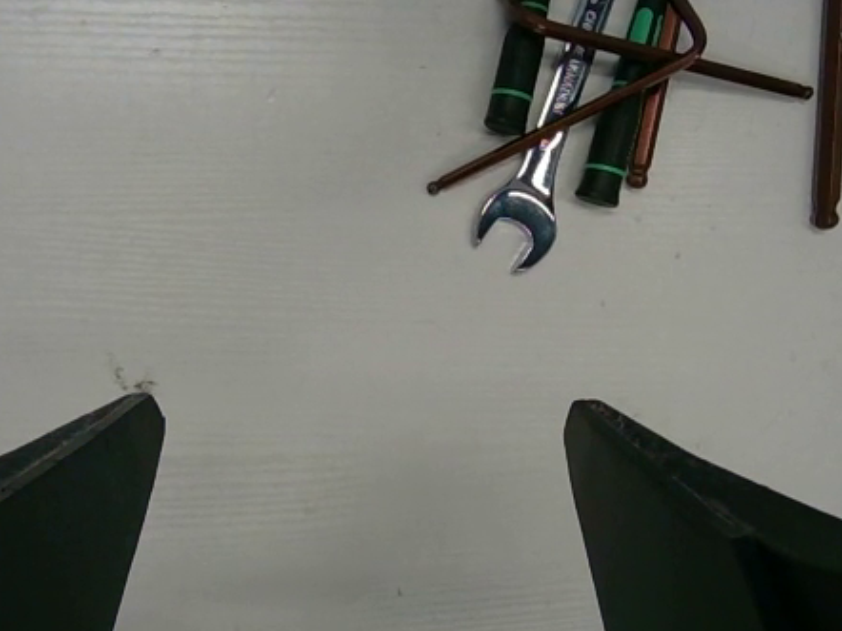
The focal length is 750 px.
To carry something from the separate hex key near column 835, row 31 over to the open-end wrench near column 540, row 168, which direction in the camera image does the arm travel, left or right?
left

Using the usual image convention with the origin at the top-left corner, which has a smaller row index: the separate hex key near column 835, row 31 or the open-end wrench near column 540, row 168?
the separate hex key

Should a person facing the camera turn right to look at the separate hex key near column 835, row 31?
no

